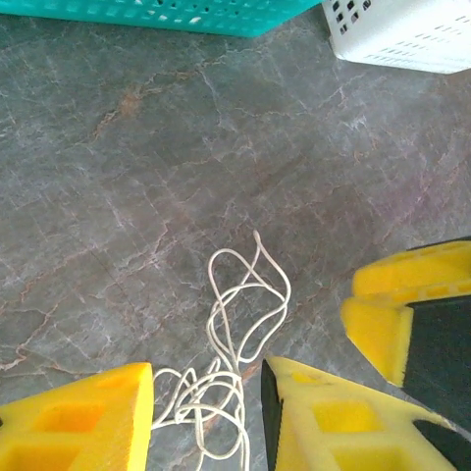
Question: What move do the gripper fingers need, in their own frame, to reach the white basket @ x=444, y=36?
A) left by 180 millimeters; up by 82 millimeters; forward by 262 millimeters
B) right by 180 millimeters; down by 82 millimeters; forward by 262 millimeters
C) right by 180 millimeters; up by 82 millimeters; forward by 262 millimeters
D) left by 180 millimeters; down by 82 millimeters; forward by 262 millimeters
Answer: C

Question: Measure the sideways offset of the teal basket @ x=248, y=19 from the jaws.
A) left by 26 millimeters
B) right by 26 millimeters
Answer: B

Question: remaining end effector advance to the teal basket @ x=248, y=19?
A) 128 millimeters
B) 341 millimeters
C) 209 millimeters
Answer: C

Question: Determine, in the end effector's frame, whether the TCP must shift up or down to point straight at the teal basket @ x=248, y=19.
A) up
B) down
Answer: A

